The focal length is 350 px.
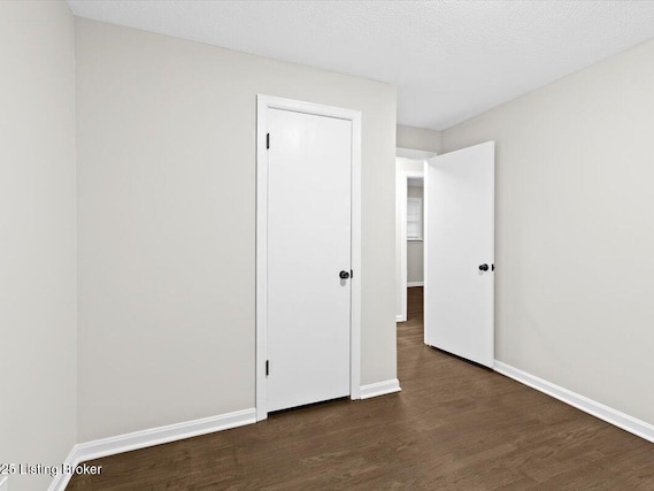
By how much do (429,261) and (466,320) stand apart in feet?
2.56

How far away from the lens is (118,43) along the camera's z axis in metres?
2.11

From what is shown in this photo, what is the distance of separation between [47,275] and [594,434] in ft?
10.7

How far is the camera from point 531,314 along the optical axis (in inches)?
117

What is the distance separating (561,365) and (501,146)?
199 cm

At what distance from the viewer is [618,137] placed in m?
2.31

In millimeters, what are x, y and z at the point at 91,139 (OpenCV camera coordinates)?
(-1356, -611, 2062)

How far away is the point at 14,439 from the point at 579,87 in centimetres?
384

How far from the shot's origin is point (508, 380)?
305cm

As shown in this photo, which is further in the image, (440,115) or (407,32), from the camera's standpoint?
(440,115)

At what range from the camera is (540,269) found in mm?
2879

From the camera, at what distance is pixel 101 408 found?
209 centimetres

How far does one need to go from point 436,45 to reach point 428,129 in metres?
1.84

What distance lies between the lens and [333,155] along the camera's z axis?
264cm

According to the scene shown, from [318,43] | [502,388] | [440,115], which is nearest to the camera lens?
[318,43]

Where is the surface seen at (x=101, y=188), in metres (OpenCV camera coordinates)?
(-1.31, -0.34, 2.09)

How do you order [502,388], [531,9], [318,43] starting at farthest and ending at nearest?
1. [502,388]
2. [318,43]
3. [531,9]

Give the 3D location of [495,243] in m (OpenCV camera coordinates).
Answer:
(1.66, -0.02, 3.33)

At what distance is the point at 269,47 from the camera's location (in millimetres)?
2331

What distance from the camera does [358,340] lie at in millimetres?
2727

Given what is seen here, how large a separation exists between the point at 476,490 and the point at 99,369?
7.12ft

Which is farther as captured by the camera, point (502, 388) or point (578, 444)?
point (502, 388)

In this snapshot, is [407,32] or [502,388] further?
[502,388]
